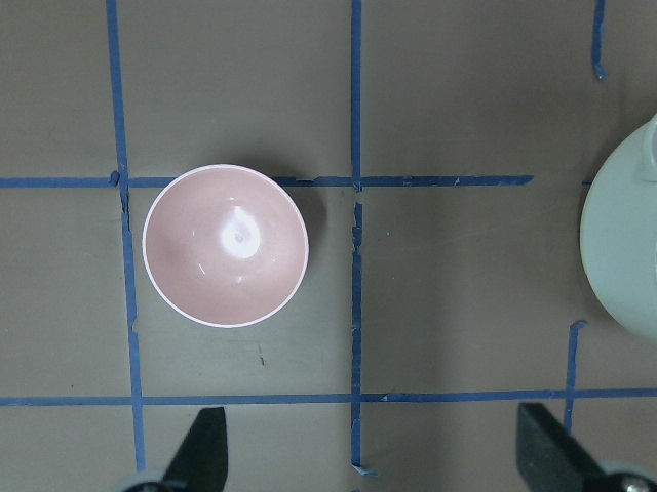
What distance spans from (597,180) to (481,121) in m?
0.131

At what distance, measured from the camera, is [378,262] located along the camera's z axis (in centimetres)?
50.5

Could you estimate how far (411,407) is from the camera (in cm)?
52.9

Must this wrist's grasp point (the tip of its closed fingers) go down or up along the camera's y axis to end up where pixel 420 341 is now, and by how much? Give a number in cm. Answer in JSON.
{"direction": "down", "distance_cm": 4.7}

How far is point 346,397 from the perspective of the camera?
52.5cm

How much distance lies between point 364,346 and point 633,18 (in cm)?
43.4

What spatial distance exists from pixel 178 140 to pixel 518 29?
360 mm

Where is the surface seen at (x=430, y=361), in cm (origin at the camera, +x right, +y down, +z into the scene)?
(10.7, 12.8, 52.1)

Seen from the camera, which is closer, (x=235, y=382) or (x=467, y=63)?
(x=467, y=63)

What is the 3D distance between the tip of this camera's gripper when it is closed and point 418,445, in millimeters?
419

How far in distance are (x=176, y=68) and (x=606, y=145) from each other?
0.446 metres

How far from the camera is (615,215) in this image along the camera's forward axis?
0.468 meters

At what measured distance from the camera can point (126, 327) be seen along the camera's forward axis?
0.509m

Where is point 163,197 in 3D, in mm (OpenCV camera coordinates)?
(-152, -43, 426)

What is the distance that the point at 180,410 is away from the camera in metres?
0.523

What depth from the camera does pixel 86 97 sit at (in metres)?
0.474

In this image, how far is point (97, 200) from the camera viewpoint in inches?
19.25

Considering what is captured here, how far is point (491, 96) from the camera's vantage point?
482 millimetres

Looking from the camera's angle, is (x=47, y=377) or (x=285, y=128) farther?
(x=47, y=377)

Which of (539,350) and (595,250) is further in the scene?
(539,350)

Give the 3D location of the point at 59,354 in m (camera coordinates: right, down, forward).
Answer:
(-0.296, 0.118, 0.511)

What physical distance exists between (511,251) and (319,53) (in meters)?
0.286

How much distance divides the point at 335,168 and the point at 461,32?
0.604 ft

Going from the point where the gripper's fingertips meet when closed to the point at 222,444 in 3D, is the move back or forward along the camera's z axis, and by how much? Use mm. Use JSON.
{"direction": "back", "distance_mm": 18}

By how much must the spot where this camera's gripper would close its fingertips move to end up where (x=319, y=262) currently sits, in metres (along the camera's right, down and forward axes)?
(-0.026, -0.040, 0.343)
